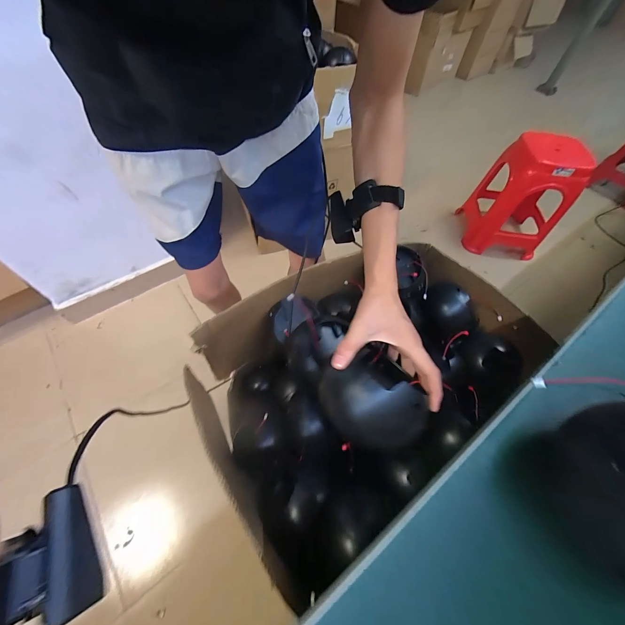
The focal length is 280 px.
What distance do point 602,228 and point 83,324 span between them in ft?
8.963

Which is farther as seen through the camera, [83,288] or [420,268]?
[83,288]

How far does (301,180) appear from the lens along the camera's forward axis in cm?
53.6

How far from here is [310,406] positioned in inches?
18.67

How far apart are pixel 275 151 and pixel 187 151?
141 millimetres

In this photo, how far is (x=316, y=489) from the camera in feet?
1.432

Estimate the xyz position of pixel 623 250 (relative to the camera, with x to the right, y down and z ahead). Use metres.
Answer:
(1.634, -0.324, 1.448)

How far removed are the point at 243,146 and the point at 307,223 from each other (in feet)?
0.610

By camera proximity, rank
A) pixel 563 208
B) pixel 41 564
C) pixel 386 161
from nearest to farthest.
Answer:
pixel 41 564 → pixel 386 161 → pixel 563 208

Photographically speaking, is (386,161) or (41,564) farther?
(386,161)

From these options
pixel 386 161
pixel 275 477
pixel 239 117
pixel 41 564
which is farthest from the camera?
pixel 275 477

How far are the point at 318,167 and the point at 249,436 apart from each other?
553 millimetres

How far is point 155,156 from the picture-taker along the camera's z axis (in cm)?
42.0

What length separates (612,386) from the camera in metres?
0.203

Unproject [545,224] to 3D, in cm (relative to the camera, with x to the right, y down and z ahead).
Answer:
(116.1, -43.9, 137.5)

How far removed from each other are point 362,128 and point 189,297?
104.0cm

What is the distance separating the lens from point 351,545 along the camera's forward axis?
368 millimetres

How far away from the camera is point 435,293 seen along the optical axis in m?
0.623

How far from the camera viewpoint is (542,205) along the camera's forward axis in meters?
1.431

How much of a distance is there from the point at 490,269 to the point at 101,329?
6.493 ft

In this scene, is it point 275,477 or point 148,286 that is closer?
point 275,477

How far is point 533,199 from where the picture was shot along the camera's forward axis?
1.522 metres

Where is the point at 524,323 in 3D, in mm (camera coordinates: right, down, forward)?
(427, 22, 555)
